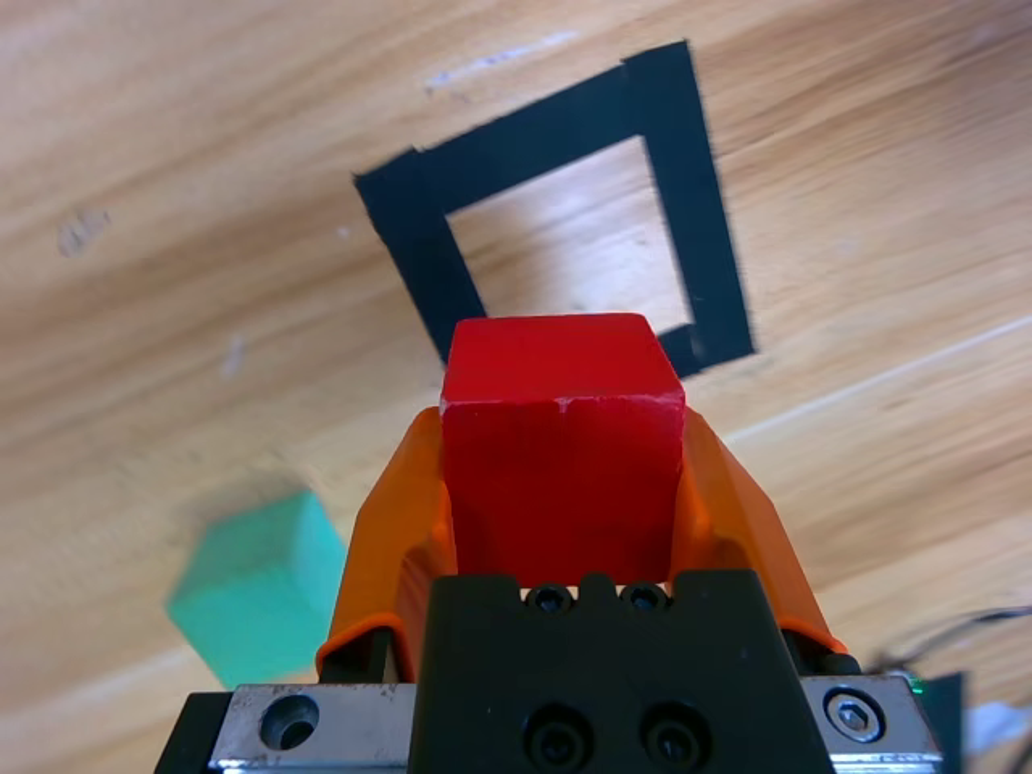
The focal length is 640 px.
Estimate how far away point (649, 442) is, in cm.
10.8
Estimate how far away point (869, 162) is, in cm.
19.8
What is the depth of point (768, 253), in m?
0.21
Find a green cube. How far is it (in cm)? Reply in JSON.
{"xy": [252, 600], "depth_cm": 18.6}
